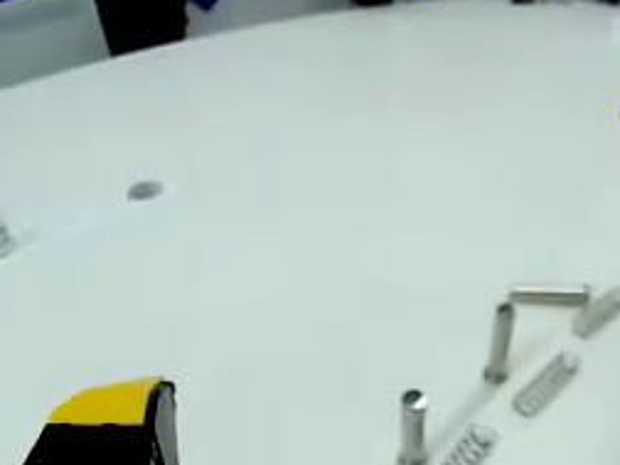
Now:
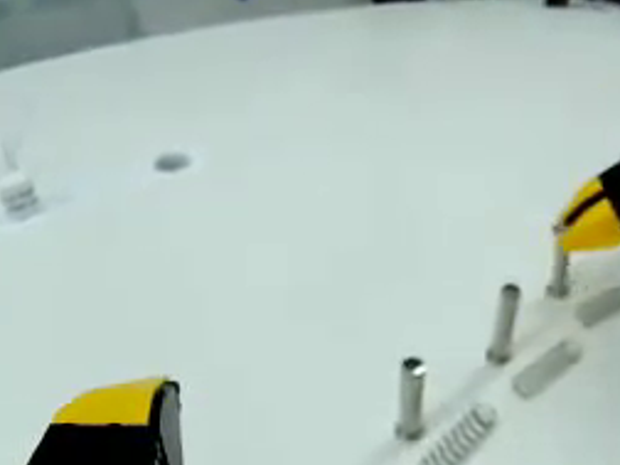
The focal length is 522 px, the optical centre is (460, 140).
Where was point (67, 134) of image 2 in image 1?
[37, 165]
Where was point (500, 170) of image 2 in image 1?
[480, 179]
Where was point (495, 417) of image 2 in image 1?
[494, 436]
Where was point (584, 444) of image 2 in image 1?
[589, 459]
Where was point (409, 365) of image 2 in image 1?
[409, 398]
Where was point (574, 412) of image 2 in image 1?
[576, 426]
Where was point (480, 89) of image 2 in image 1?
[453, 94]
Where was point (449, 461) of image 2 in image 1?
out of view
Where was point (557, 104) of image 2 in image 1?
[531, 105]
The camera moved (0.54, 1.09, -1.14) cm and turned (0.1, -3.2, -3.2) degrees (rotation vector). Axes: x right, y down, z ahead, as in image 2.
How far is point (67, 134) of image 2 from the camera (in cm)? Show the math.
Same point in image 1: (37, 165)
Lens distortion: too large to triangulate
Depth by eye ≈ 50.7 cm
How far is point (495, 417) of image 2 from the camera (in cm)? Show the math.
Same point in image 1: (494, 436)
Lens distortion: too large to triangulate
Depth by eye ≈ 26.6 cm
